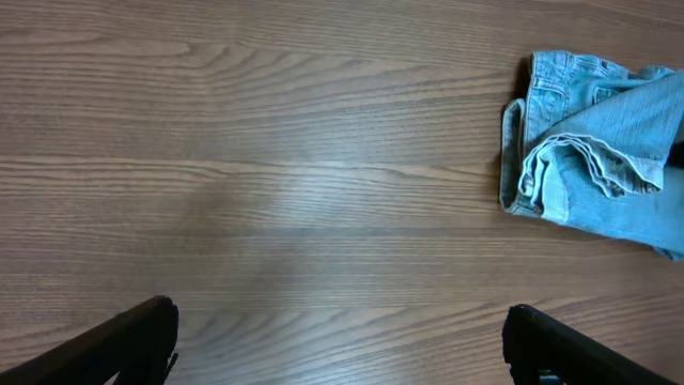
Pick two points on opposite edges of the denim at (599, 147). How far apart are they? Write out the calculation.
Physical size ≈ 20.2 cm
Edge pixels: (586, 230), (613, 63)
Apparent size = √((613 − 586)² + (230 − 63)²) = 169 px
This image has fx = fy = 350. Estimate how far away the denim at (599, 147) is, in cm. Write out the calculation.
Depth = focal length × physical size / apparent size = 350 × 20.2 / 169 = 41.8 cm
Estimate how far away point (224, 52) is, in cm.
36.8
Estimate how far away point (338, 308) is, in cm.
38.6
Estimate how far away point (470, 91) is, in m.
0.421
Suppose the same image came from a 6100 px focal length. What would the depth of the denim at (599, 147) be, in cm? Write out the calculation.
Depth = focal length × physical size / apparent size = 6100 × 20.2 / 169 = 729.1 cm
